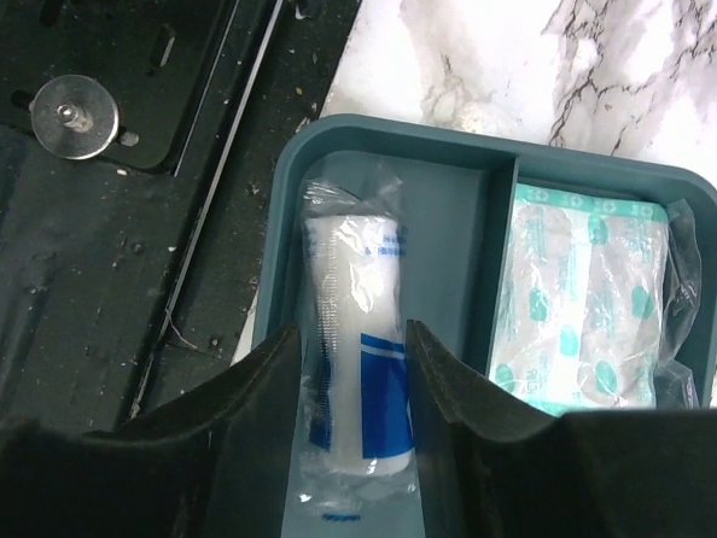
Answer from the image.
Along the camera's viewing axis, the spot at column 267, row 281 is 158 mm out.
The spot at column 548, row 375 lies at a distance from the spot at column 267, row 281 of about 108 mm.
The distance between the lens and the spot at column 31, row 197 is 175 mm.
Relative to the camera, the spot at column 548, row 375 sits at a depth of 174 mm.
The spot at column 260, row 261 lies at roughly 189 mm from the camera.
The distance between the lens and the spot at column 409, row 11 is 181 mm.
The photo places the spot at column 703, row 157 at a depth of 186 mm.
